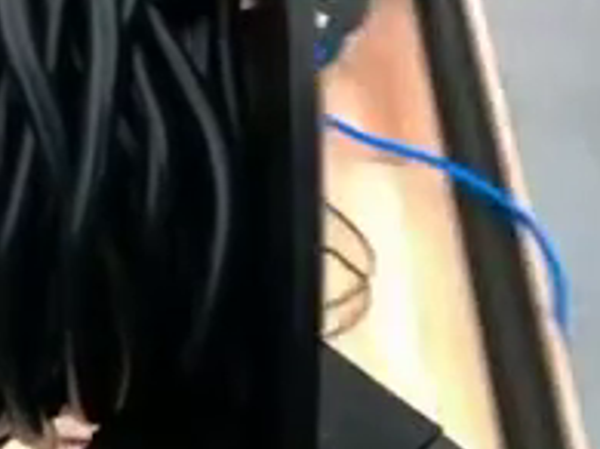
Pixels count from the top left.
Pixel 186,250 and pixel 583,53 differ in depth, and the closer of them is pixel 186,250.
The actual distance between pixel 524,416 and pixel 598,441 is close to 110 cm.
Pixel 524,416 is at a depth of 45 cm.
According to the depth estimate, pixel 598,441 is 148 cm from the camera.
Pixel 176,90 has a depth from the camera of 9 cm.
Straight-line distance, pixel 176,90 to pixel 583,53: 187 cm.
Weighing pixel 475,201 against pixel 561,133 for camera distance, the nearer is pixel 475,201.
